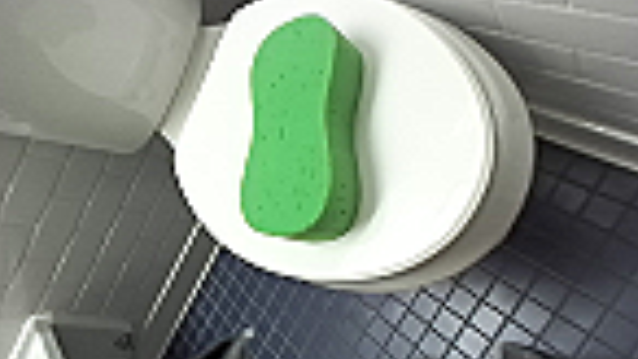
In terms of distance to the camera, which is greater: the point at (482, 111) or the point at (137, 330)?
The point at (137, 330).
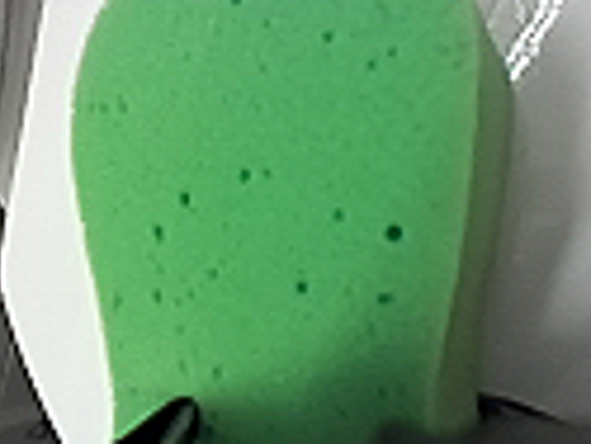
In terms of distance to the camera, which is greater: the point at (101, 177) or the point at (333, 229)?
The point at (101, 177).
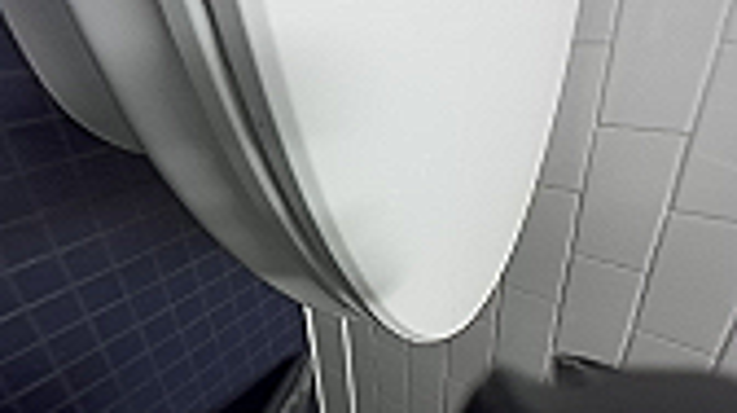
In terms of distance to the camera, which is greater: the point at (67, 388) or the point at (708, 107)?
The point at (67, 388).
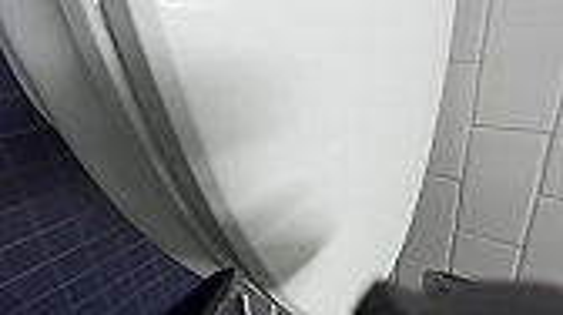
In terms of distance to the camera, which is greater: the point at (18, 202) or the point at (407, 259)?
The point at (407, 259).
